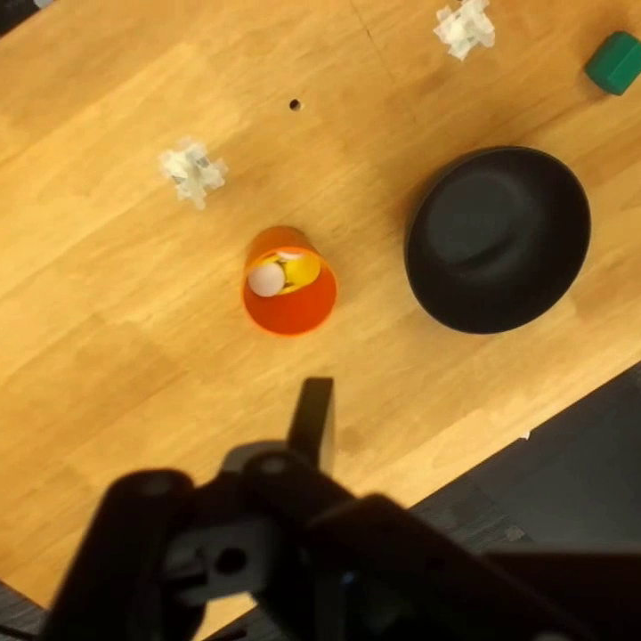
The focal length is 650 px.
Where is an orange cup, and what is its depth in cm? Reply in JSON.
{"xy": [288, 314], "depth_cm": 54.5}
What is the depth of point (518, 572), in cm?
9.0
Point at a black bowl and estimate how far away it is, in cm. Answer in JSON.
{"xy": [498, 237], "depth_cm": 62.3}
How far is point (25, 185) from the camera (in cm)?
51.3
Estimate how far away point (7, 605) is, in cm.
164.2
